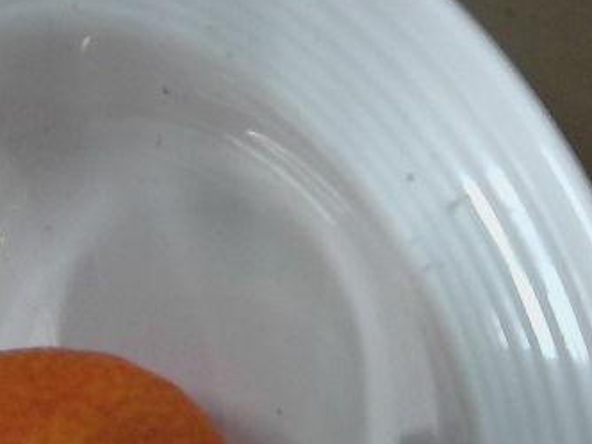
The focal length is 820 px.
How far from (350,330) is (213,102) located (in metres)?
0.05

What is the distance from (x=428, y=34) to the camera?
4.36 inches

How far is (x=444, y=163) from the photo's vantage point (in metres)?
0.11

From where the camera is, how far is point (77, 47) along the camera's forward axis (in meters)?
0.15

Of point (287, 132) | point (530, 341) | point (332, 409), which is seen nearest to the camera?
point (530, 341)

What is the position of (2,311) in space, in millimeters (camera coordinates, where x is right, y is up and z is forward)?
(-67, -20, 200)

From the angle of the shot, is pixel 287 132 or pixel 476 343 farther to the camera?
pixel 287 132

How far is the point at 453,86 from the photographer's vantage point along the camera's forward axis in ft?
0.36

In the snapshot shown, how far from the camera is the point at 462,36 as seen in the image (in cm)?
10.7

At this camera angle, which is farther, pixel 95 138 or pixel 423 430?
pixel 95 138

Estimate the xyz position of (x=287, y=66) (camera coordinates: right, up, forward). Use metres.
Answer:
(-0.001, 0.024, 0.128)

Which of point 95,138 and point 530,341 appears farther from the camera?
point 95,138

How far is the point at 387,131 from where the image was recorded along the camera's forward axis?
0.391 ft

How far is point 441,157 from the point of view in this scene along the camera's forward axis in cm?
11.4

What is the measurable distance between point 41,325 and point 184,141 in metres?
0.06

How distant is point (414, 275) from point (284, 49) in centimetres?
4.0

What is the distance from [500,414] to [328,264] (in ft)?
0.15

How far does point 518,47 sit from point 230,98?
5.0cm

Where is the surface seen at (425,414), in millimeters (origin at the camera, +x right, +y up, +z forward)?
(22, -33, 139)

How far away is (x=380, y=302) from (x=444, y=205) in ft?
0.11

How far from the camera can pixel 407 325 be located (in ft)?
0.46

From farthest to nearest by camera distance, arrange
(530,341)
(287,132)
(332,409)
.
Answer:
(332,409), (287,132), (530,341)

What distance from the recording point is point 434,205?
4.60 inches
